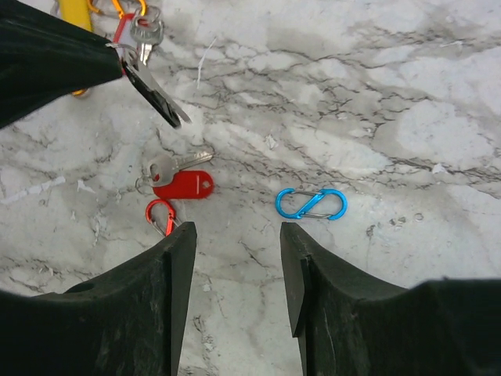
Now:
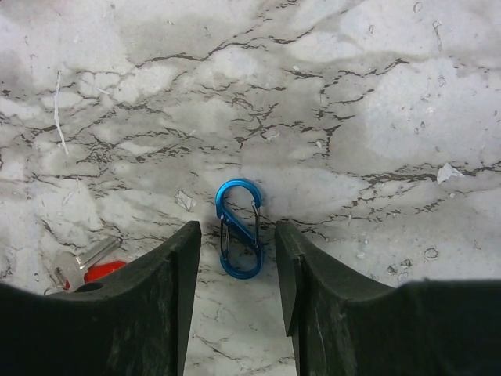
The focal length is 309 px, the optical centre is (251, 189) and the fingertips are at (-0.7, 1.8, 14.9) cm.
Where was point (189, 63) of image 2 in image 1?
[304, 60]
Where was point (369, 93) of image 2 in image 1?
[406, 110]
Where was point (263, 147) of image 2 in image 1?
[334, 122]
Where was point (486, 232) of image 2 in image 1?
[453, 211]
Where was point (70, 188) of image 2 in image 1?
[189, 111]
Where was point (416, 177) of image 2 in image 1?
[420, 166]
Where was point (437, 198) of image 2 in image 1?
[430, 182]
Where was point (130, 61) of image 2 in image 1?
[267, 46]
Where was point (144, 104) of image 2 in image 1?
[266, 74]
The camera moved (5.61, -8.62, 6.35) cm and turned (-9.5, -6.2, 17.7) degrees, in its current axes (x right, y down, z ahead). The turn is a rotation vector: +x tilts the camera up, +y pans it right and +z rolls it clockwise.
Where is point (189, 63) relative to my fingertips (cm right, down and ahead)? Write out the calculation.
Same point in image 1: (304, 60)
Lens distortion: small
Without the rotation = (304, 60) rotated by (9.5, 6.2, -17.7) degrees = (290, -25)
Shift in x = 290 − 189 = 101 px
Pixels from centre = 290 − 251 = 39 px
Depth = (focal length × move right − pixels from centre × move ahead) / shift = (309 × 5.61 − 39 × 6.35) / 101 = (1733.49 − 247.65) / 101 = 1485.84 / 101 = 14.7 cm
Right of the camera = (x − centre x) × depth / focal length = (189 − 251) × 14.7 / 309 = -2.9 cm
Down from the camera = (y − centre y) × depth / focal length = (63 − 189) × 14.7 / 309 = -6.0 cm
Offset = (right, down, depth) − fingertips = (-2.9, -6.0, 14.7) − (-0.7, 1.8, 14.9) = (-2.2, -7.8, -0.2) cm
Would the fingertips close on that exact spot? no
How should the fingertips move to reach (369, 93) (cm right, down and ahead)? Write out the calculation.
Same point in image 1: (406, 110)
Lens distortion: small
Without the rotation = (406, 110) rotated by (9.5, 6.2, -17.7) degrees = (419, -10)
Shift in y = -10 − 93 = -103 px
Pixels from centre = -10 − 189 = -199 px
Depth = (focal length × move down − pixels from centre × move ahead) / shift = (309 × (-8.62) − (-199) × 6.35) / (-103) = (-2663.58 − (-1263.65)) / (-103) = -1399.93 / (-103) = 13.6 cm
Right of the camera = (x − centre x) × depth / focal length = (369 − 251) × 13.6 / 309 = 5.2 cm
Down from the camera = (y − centre y) × depth / focal length = (93 − 189) × 13.6 / 309 = -4.2 cm
Offset = (right, down, depth) − fingertips = (5.2, -4.2, 13.6) − (-0.7, 1.8, 14.9) = (5.9, -6.0, -1.3) cm
Would the fingertips close on that exact spot? no
